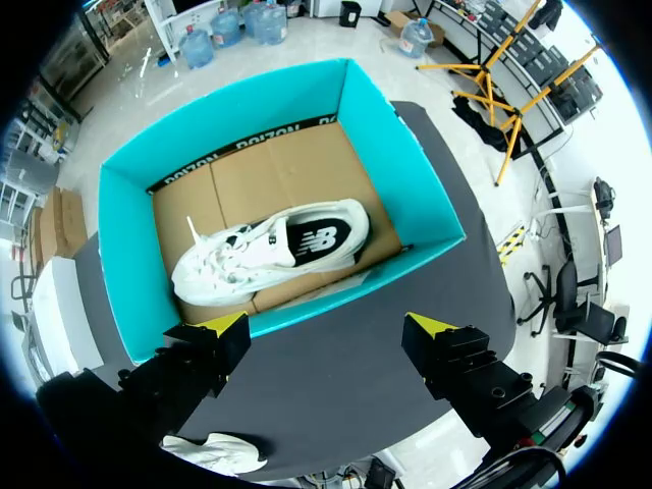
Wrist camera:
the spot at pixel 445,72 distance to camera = 1.529 m
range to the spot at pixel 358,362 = 0.317 m
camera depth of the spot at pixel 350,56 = 1.406 m
